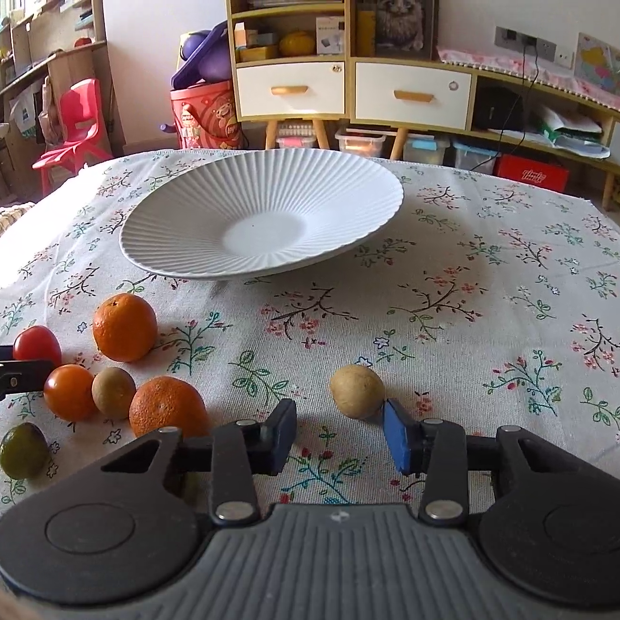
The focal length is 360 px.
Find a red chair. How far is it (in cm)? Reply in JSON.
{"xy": [77, 124], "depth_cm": 104.3}
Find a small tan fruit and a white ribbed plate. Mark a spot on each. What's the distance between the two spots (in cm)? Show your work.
Small tan fruit: at (357, 391), depth ~ 15.4 cm
White ribbed plate: at (265, 215), depth ~ 28.9 cm
Gap across the image ~ 14.1 cm
Depth gap = 28.9 - 15.4 = 13.5 cm
Total distance = sqrt(gap across the image**2 + depth gap**2) = sqrt(14.1**2 + 13.5**2) = 19.5 cm
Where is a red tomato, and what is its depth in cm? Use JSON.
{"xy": [36, 345], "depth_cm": 16.2}
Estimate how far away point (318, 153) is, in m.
0.311
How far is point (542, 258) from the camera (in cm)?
27.0
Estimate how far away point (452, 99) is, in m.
0.907
